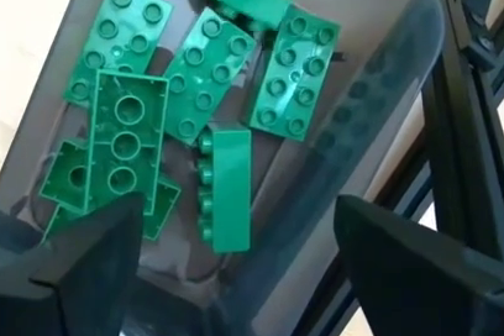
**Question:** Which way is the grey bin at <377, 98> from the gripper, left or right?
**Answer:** Right.

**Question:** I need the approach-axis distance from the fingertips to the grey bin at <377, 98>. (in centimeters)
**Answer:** 10.9 centimeters.

